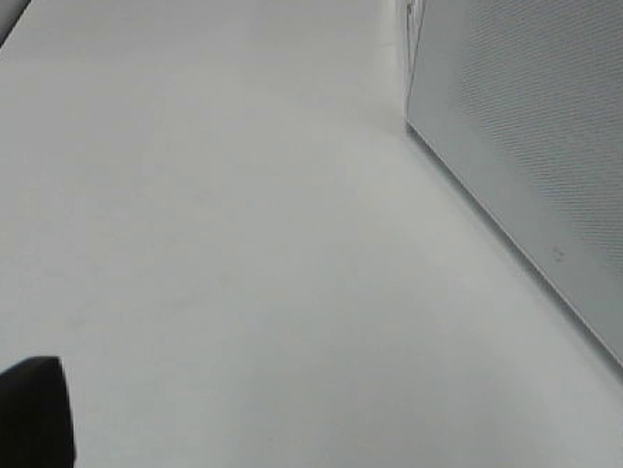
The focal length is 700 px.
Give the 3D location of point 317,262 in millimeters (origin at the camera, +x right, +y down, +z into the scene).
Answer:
(4, 18, 452)

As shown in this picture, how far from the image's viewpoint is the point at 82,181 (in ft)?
1.637

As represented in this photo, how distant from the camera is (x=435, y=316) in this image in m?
0.426

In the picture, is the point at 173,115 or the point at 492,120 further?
the point at 173,115

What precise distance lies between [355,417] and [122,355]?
0.138m

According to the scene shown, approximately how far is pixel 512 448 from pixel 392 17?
411mm

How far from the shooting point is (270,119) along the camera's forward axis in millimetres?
544

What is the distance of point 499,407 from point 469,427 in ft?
0.071

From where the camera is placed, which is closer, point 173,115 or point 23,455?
point 23,455

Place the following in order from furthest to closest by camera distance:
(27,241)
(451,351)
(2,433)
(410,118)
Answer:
(410,118), (27,241), (451,351), (2,433)

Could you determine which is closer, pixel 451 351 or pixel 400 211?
pixel 451 351

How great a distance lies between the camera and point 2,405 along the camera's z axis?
0.334ft

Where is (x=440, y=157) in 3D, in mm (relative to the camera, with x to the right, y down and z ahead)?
(93, -55, 498)

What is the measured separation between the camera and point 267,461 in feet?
1.206

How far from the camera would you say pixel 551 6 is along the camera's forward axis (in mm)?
335

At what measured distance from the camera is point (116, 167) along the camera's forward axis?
509 mm

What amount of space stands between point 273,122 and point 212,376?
0.222 m

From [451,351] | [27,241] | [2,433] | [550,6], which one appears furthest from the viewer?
[27,241]

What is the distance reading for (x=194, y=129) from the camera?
536 mm

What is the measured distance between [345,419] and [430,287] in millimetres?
105

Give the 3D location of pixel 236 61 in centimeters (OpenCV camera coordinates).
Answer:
(-6.3, -14.5, 59.1)

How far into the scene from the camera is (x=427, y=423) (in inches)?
14.97

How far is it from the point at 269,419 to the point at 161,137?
24.4 centimetres
